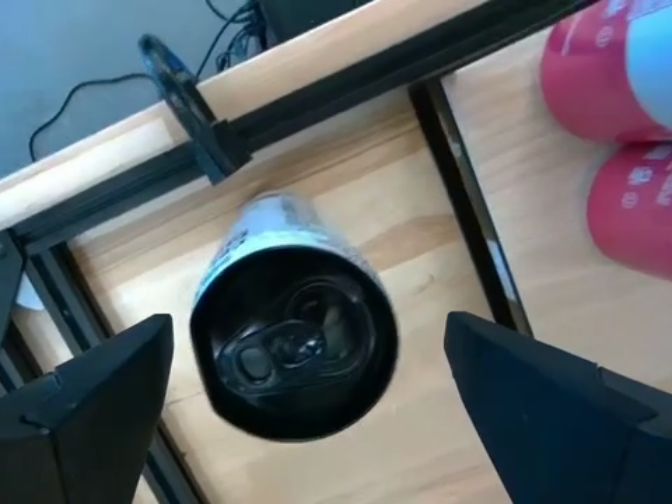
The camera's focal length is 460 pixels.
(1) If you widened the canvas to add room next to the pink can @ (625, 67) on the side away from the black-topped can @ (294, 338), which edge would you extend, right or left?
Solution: right
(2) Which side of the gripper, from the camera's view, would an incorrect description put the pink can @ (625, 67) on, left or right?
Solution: left
